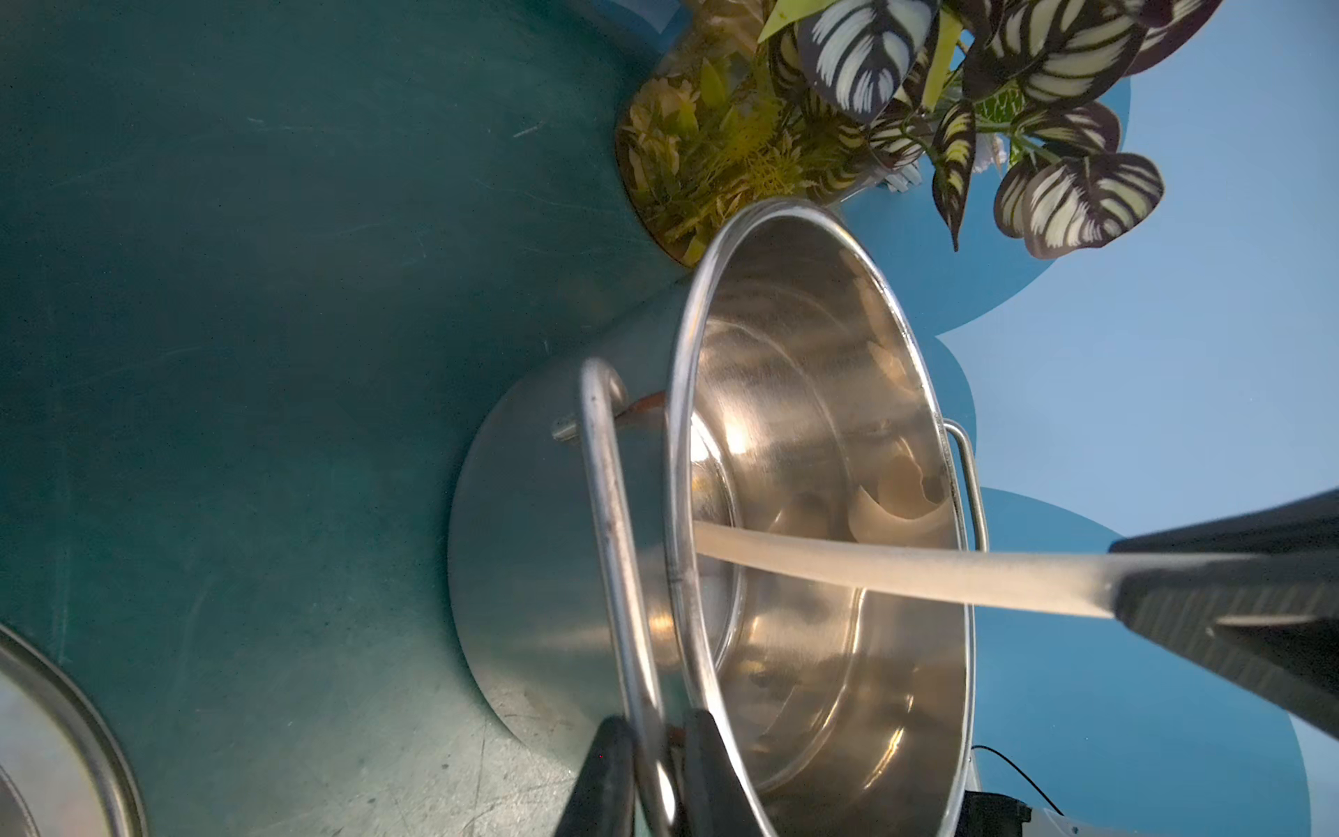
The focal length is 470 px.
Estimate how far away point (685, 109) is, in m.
0.315
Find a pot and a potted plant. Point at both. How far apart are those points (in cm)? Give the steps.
Pot: at (760, 390), depth ~ 30.7 cm
Potted plant: at (797, 100), depth ~ 28.7 cm
Offset in the image plane ~ 16.7 cm
Depth offset = 30.7 - 28.7 = 2.0 cm
Distance = sqrt(offset in the image plane**2 + depth offset**2) = sqrt(16.7**2 + 2.0**2) = 16.8 cm
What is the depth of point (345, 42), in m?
0.232
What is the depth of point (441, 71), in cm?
26.6
